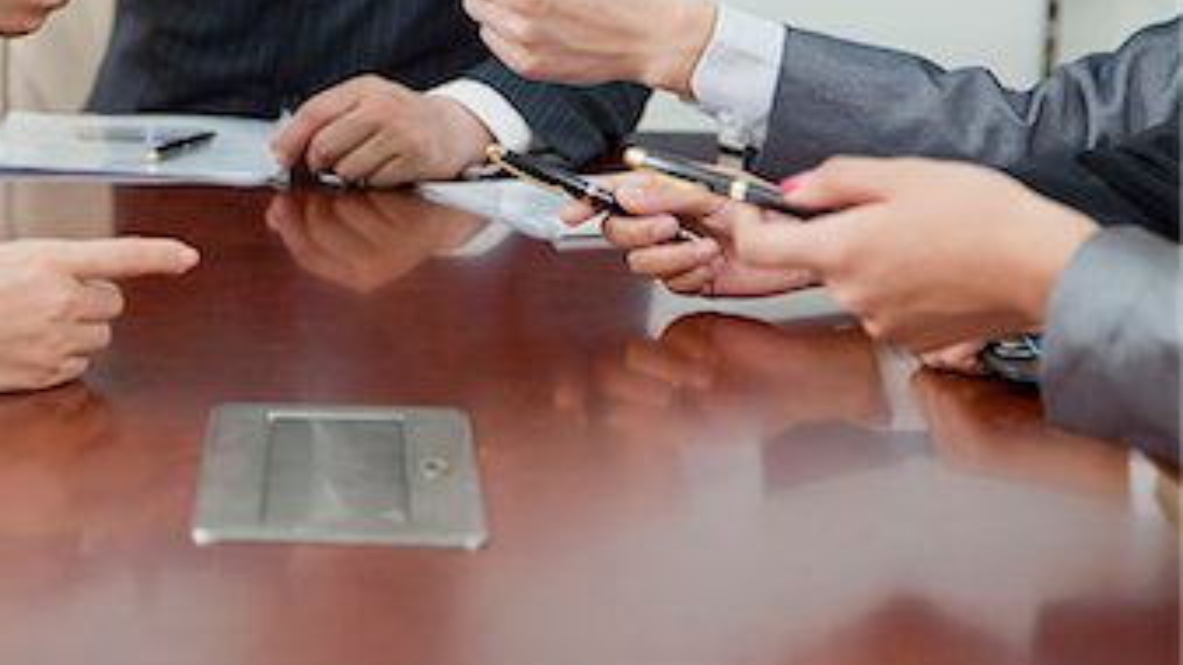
### What's the span of the black pen at (719,183) along its longest direction? Give it in metres.
0.13 m, roughly.

### Give me the longest visible dimension of the silver electronic device at (341,477). Give it in metres.
0.16 m or so.

### How far from the white document at (131,148) is the black pen at (719,183)? Give it in metres.
Roughly 0.85 m.

### Depth reading at the silver electronic device at (341,477)? Give it in metres.
1.85 m from the camera.

